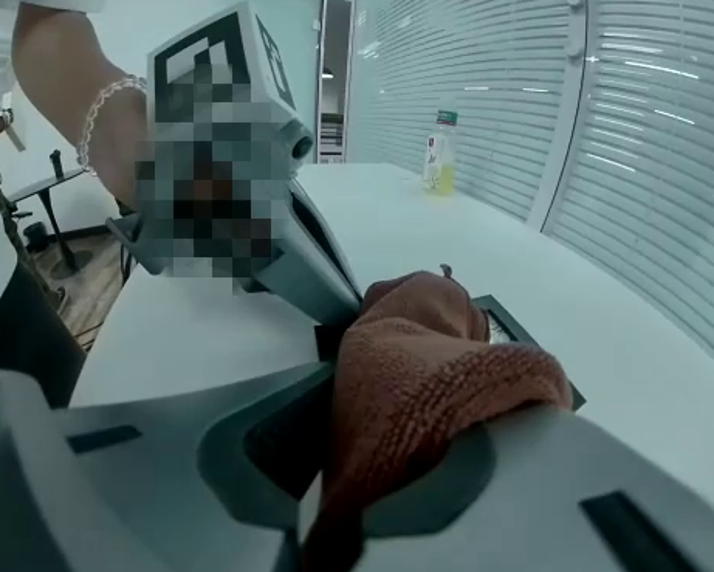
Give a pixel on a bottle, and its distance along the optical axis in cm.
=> (442, 151), 42 cm
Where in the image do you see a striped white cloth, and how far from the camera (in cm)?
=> No striped white cloth in this image.
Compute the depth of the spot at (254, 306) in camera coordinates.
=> 21 cm.
